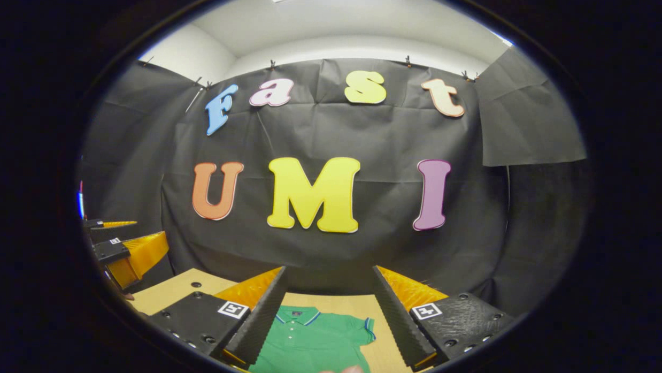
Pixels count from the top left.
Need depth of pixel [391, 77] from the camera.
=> 758mm
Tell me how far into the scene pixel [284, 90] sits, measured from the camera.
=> 755mm
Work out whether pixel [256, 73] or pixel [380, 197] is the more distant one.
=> Pixel [256, 73]
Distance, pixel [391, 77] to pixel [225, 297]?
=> 1134mm
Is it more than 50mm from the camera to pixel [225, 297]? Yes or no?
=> Yes
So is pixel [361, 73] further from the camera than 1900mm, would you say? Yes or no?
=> No
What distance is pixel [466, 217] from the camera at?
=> 590mm
